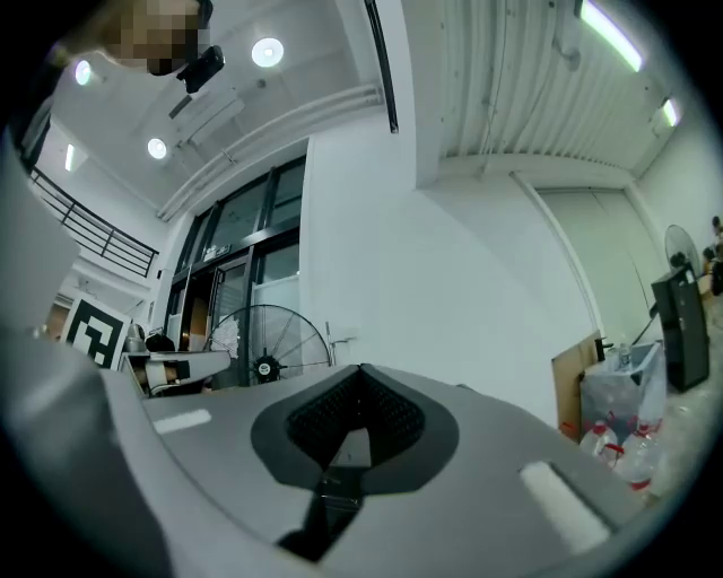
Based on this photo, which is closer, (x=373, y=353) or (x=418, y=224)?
(x=373, y=353)

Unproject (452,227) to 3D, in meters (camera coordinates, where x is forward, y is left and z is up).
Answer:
(1.206, -0.705, 0.437)

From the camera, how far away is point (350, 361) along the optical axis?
1053mm

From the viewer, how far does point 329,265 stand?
132.8 centimetres

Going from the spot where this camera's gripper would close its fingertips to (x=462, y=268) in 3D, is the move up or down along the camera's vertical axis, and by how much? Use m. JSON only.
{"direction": "up", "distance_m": 0.160}

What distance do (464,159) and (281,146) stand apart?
3011 millimetres

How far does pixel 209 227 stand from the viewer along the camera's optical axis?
273.3cm

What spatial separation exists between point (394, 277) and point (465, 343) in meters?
0.64

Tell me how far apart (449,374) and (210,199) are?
5.11 metres

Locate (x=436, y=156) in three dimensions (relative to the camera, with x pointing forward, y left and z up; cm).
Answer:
(113.0, -60.4, 103.0)

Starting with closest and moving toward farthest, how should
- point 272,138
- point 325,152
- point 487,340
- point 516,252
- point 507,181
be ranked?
point 487,340
point 516,252
point 507,181
point 325,152
point 272,138

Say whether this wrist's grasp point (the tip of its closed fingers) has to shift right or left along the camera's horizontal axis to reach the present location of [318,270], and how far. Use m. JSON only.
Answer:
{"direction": "left", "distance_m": 0.344}

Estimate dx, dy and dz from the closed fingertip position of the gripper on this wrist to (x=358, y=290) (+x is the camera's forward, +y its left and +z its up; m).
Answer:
(1.098, 0.016, 0.002)

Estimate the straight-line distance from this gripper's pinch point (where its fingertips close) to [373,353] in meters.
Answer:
1.01

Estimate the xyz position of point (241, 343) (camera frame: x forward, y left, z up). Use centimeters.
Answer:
(158.1, 131.5, -65.8)

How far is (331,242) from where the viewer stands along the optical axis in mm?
1403

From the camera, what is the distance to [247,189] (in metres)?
2.94

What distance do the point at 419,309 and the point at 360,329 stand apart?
40.4cm

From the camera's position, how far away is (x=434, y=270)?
112.8cm

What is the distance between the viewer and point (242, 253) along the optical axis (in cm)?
206.8

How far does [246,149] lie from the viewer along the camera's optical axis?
95.28 inches

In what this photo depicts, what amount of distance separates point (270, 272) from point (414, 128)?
6.831 ft

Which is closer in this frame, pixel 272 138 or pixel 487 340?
pixel 487 340

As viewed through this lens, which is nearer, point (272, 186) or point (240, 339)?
point (240, 339)

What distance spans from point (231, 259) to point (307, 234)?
1.52 meters

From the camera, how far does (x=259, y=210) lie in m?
2.30

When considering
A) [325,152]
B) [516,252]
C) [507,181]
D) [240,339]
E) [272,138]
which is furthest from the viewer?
[272,138]
